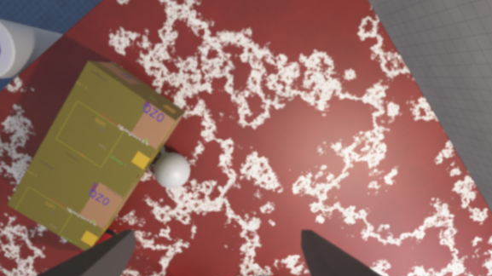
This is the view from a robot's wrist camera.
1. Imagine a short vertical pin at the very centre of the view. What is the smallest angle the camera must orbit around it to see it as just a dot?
11°
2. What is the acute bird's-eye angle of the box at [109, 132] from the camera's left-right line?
54°
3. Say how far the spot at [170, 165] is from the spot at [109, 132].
10.5 centimeters
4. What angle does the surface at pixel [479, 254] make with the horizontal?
0°
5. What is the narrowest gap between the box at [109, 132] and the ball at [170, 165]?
0.7 centimeters
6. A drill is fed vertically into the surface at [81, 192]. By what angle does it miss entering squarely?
0°
